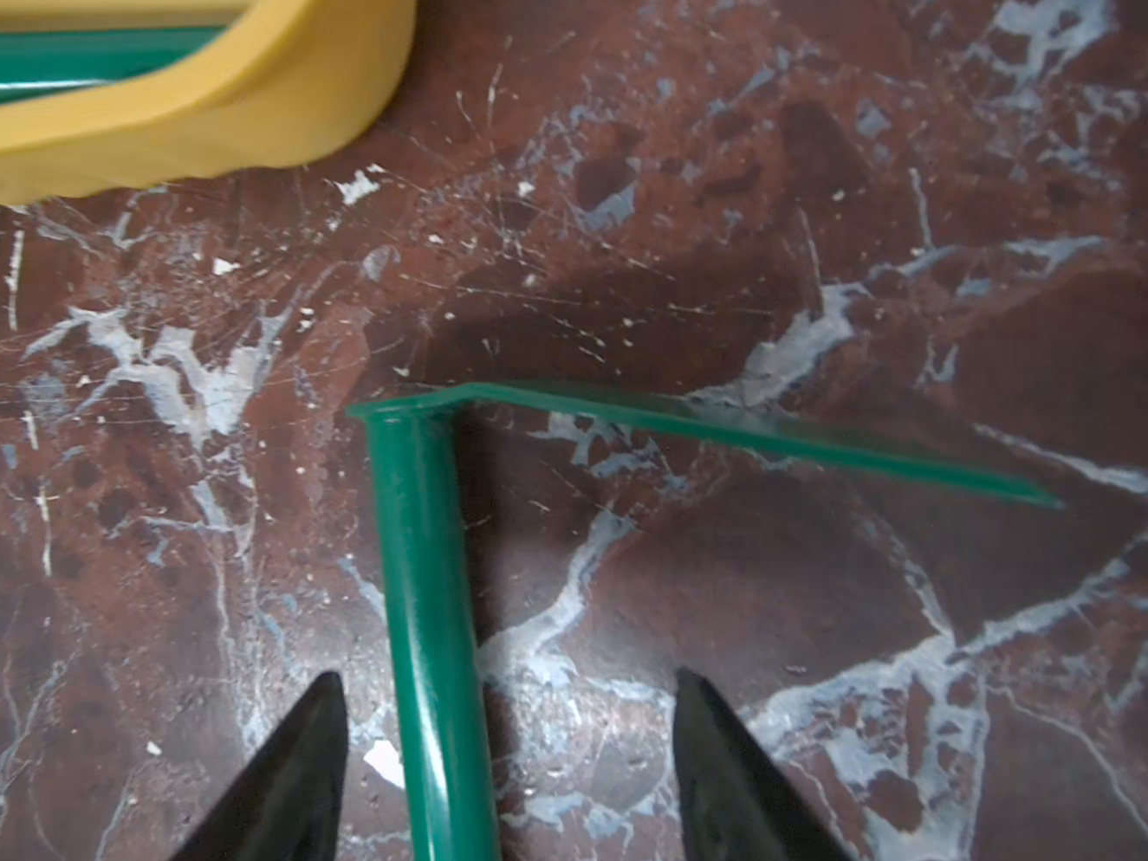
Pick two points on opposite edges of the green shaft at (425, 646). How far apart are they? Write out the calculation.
True size ~ 2.1 cm
Edges: (392, 650), (475, 642)
Size in pixels = sqrt((475 - 392)**2 + (650 - 642)**2) = 83 px
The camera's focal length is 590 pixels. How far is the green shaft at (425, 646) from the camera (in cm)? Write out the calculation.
Depth = focal length * true size / size in pixels = 590 * 2.1 / 83 = 14.9 cm
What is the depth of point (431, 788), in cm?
14.6
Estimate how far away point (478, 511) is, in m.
0.171
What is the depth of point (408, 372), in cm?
17.6
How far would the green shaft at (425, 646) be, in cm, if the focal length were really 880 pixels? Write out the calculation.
Depth = focal length * true size / size in pixels = 880 * 2.1 / 83 = 22.3 cm
